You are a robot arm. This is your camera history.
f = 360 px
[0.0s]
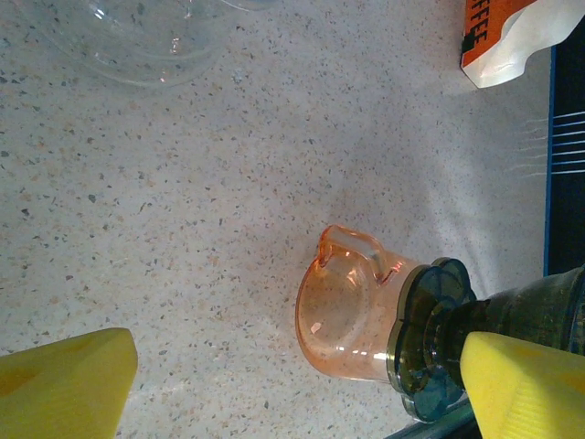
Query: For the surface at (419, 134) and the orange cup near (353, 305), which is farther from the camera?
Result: Farther: the surface at (419, 134)
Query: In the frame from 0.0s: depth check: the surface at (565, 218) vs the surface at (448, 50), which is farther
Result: That's the surface at (565, 218).
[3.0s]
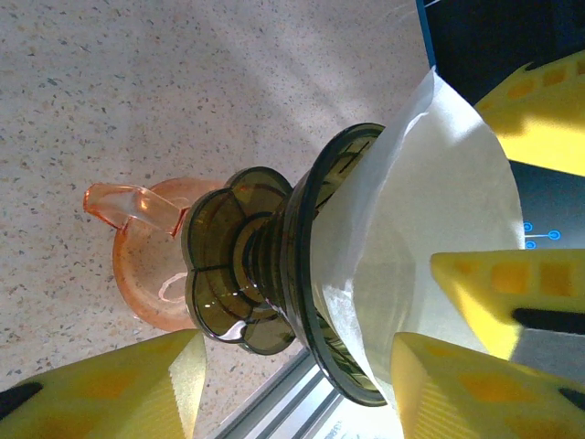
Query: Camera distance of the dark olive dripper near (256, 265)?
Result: Somewhere near 16.2 cm.
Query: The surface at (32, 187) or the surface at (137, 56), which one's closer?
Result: The surface at (32, 187) is closest.
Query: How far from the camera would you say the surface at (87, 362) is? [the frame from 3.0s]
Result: Roughly 7.1 cm.
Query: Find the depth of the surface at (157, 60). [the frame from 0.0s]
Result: Close to 19.7 cm.
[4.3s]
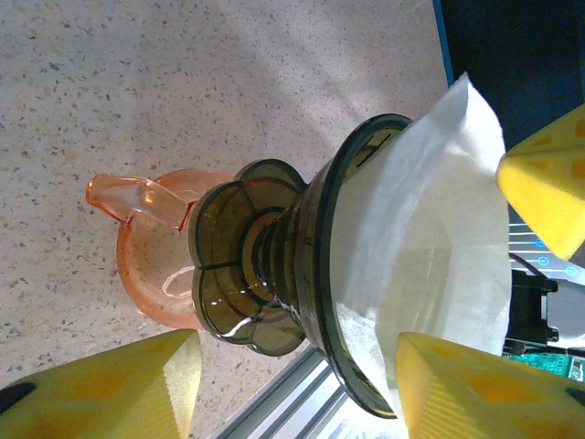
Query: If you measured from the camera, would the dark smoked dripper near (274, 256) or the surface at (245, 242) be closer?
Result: Pretty sure it's the dark smoked dripper near (274, 256).
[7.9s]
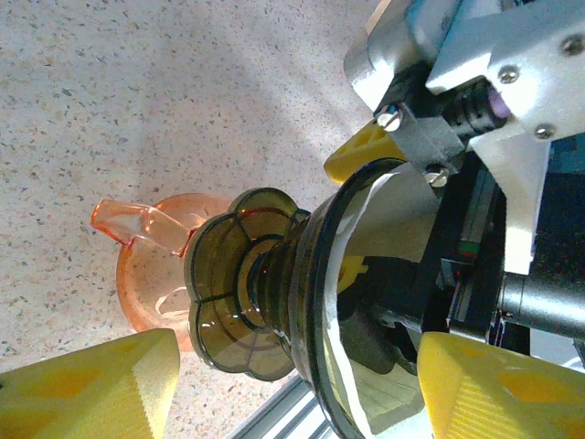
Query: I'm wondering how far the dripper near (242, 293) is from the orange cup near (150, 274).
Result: I'd say 9.2 cm.
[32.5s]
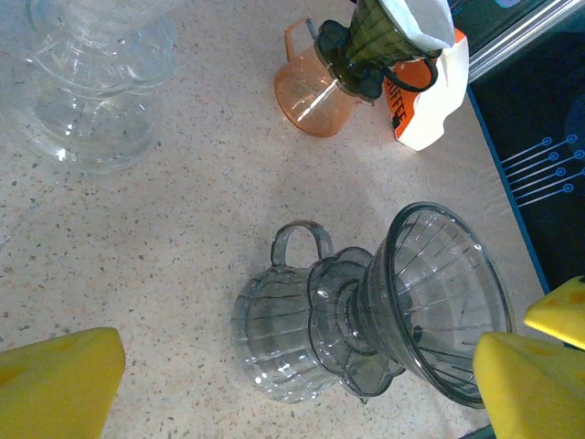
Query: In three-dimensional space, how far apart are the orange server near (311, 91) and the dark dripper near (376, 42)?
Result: approx 8.6 cm
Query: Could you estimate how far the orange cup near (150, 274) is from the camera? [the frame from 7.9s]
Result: The camera is 23.0 cm from the orange cup near (150, 274).
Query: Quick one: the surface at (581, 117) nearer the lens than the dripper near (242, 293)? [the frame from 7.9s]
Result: yes
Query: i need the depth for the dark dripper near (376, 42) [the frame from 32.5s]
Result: 31.9 cm.
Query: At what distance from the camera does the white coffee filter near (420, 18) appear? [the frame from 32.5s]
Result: Its depth is about 29.8 cm.
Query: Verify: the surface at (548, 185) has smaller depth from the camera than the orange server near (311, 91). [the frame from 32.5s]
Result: no
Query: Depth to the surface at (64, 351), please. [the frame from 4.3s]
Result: The camera is 19.1 cm from the surface at (64, 351).
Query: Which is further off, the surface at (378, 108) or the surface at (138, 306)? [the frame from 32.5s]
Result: The surface at (378, 108) is farther.
